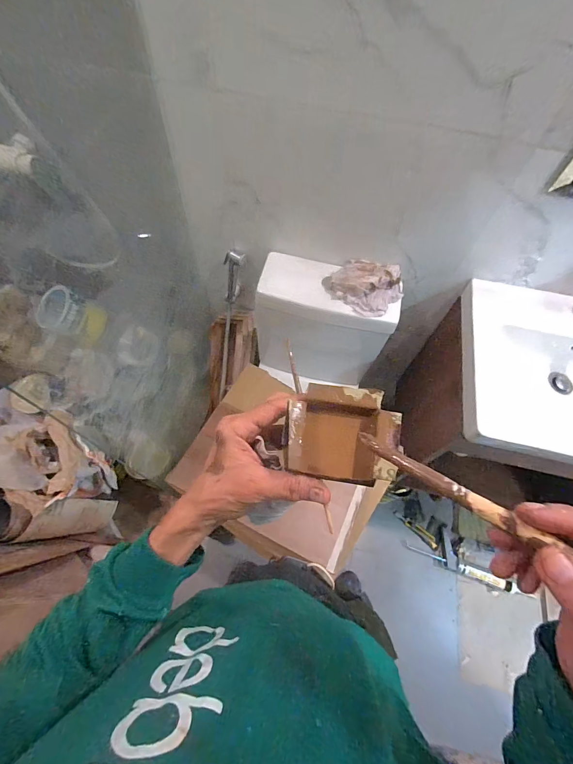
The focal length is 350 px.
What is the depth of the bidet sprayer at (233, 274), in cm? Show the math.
Opposite edges: (236, 251), (227, 303)
Real size: about 16.3 cm
Apparent size = sqrt((236 - 227)^2 + (303 - 251)^2) = 53 px
Distance from the camera = focal length * real size / apparent size = 350 * 16.3 / 53 = 107.6 cm
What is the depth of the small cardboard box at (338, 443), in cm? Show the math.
Opposite edges: (282, 435), (400, 435)
Real size: about 9.7 cm
Apparent size = 400 - 282 = 118 px
Distance from the camera = focal length * real size / apparent size = 350 * 9.7 / 118 = 28.8 cm
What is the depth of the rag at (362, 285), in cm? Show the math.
Opposite edges: (322, 285), (403, 285)
Real size: about 21.0 cm
Apparent size = 403 - 322 = 81 px
Distance from the camera = focal length * real size / apparent size = 350 * 21.0 / 81 = 90.7 cm
